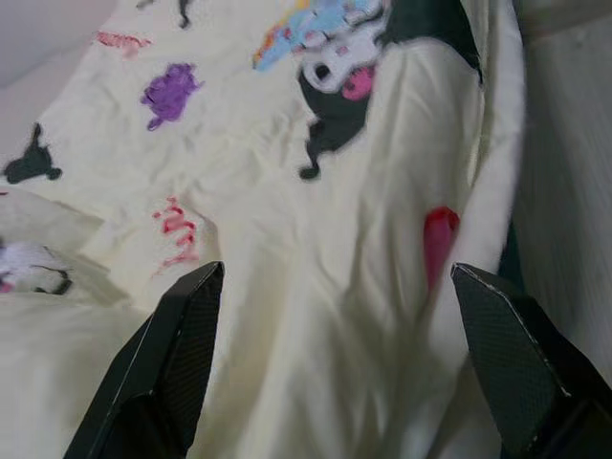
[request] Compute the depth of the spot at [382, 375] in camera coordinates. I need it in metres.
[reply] Around 0.171 meters.
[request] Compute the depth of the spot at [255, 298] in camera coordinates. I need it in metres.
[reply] Around 0.217 meters.
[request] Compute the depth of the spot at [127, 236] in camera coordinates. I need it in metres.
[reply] Around 0.364 meters.
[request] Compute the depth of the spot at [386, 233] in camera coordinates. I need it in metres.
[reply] Around 0.196 meters.
